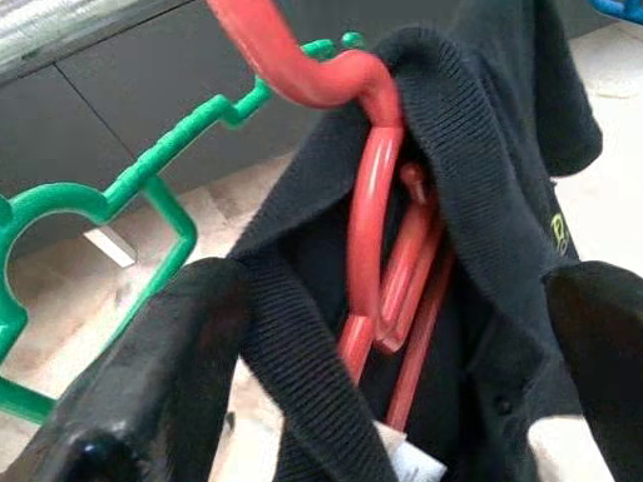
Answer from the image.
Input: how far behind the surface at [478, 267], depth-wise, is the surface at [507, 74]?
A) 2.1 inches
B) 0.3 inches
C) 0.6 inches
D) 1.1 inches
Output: D
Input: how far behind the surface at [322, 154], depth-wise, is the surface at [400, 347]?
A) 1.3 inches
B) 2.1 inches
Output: A
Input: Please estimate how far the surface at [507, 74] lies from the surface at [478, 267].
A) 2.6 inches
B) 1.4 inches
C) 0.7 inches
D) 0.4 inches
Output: A
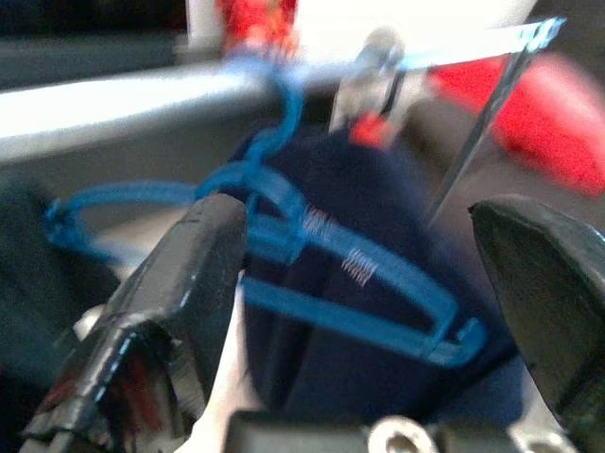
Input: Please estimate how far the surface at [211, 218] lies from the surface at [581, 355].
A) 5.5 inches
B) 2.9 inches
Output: B
